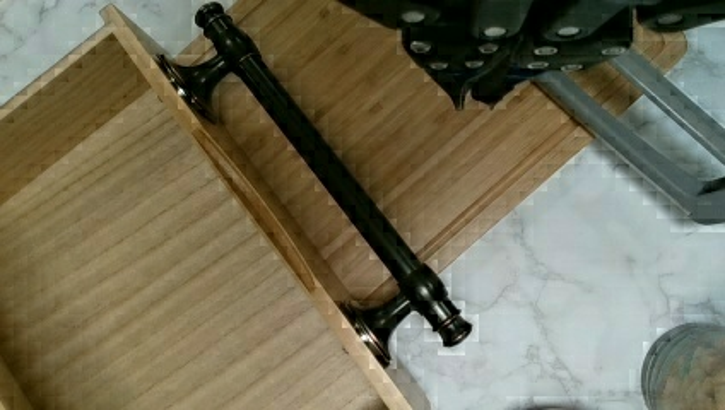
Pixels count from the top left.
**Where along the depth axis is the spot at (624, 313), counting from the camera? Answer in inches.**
16 in.

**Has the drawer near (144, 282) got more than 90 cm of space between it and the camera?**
No.

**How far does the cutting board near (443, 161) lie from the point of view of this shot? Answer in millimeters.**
433 mm.

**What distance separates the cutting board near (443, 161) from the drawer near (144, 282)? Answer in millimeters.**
271 mm.

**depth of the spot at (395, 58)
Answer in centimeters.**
45 cm.

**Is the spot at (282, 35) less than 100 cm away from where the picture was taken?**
Yes.

